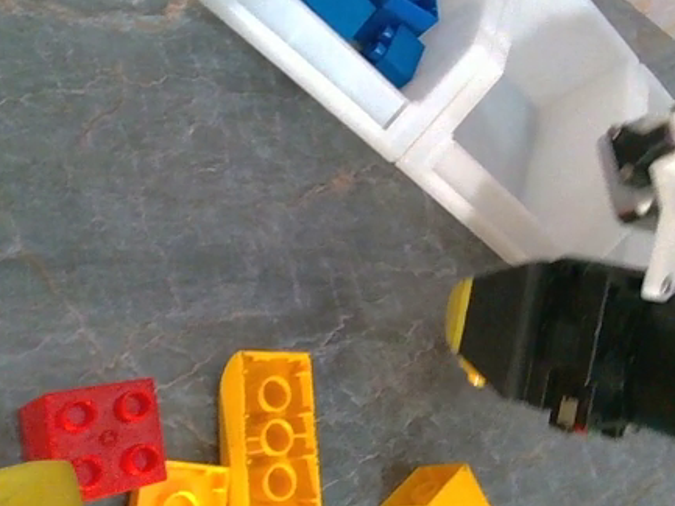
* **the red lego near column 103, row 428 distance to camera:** 6.9 inches.
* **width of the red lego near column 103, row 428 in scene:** 1.7 inches.
